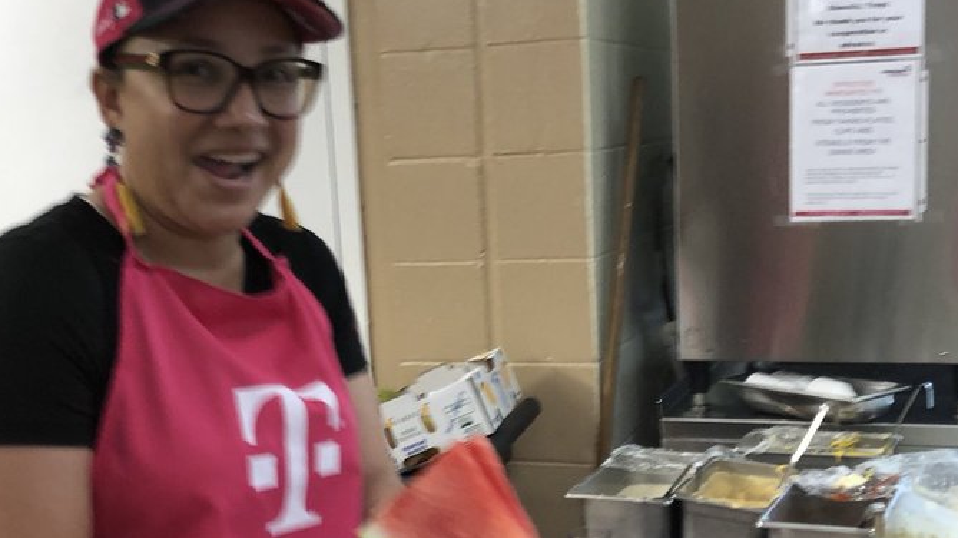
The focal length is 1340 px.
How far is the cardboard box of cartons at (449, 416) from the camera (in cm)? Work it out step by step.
Edge pixels: (388, 436), (517, 382)
True span ≈ 24.8 cm
Apparent span = √((517 − 388)² + (436 − 382)²) = 140 px
Depth = focal length × true span ÷ apparent span = 1340 × 24.8 ÷ 140 = 237.4 cm
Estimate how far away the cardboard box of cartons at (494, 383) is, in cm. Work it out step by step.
Edge pixels: (483, 351), (510, 414)
True span ≈ 13.1 cm
Apparent span = √((510 − 483)² + (414 − 351)²) = 69 px
Depth = focal length × true span ÷ apparent span = 1340 × 13.1 ÷ 69 = 254.4 cm
